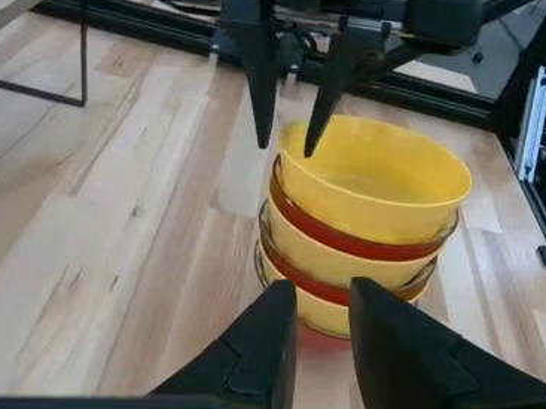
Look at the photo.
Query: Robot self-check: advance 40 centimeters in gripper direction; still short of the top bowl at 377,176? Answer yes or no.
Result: no
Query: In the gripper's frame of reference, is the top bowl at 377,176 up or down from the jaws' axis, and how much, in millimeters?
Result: It's 31 millimeters down.
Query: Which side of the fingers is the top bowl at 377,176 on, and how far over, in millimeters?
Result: 54 millimeters right or so.
